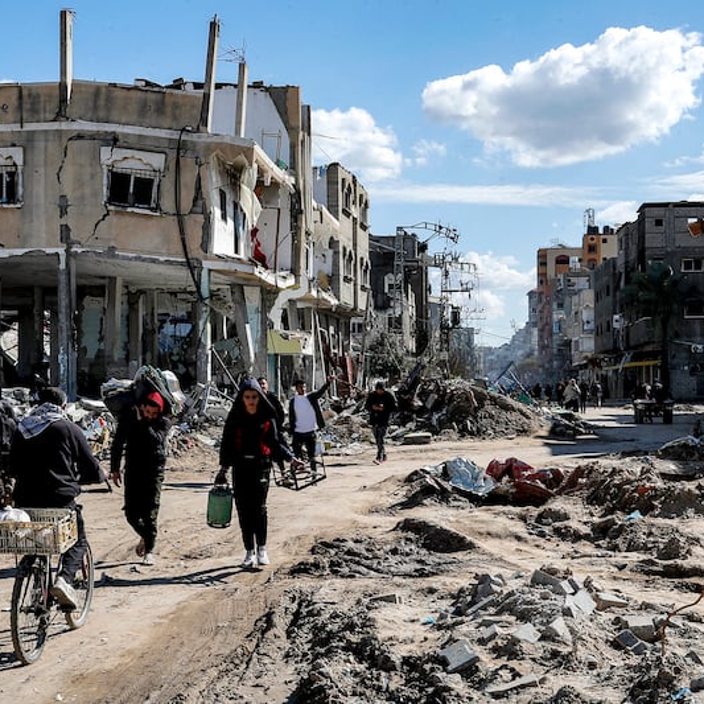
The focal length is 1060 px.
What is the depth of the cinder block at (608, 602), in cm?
746.5
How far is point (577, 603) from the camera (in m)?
7.11
